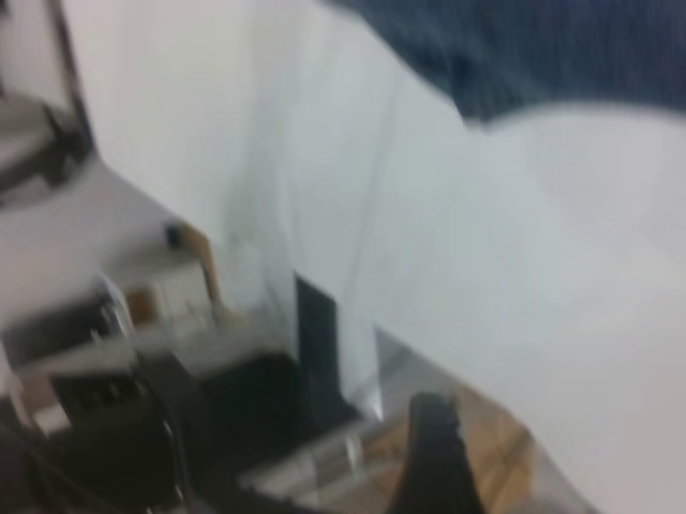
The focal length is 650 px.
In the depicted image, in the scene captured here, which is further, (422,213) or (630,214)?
(422,213)

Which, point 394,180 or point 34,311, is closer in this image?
point 394,180

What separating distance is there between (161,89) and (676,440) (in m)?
0.512

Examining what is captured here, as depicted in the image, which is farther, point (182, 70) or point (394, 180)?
point (182, 70)

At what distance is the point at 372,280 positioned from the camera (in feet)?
1.313

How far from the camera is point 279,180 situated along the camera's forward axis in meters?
0.461

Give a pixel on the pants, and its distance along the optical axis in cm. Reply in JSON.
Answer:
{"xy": [537, 55], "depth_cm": 21.5}

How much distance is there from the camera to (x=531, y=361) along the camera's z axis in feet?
1.000

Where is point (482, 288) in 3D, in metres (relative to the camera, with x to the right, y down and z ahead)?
(0.070, 0.013, 0.316)

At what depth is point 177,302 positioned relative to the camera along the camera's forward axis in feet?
10.819

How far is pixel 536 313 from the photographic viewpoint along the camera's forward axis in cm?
29.1

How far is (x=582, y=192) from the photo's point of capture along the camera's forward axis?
0.248m

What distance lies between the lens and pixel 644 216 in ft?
0.752

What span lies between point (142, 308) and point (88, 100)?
2524mm

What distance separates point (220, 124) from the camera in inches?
20.34

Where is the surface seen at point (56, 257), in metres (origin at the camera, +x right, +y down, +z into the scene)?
(-1.269, -0.024, 2.970)

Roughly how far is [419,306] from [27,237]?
280.9 centimetres

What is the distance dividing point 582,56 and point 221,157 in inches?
14.70
